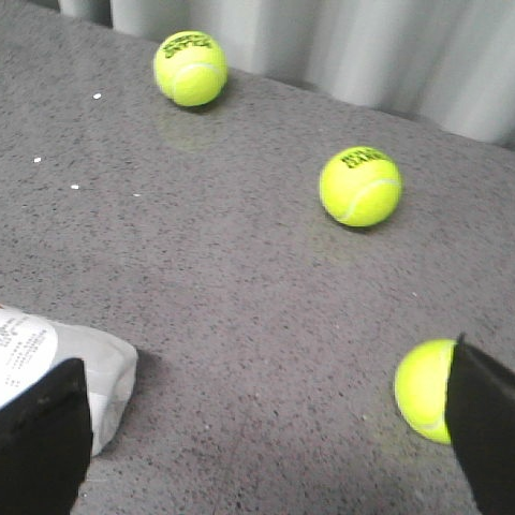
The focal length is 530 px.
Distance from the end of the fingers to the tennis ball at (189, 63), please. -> My estimate: 41.6 centimeters.
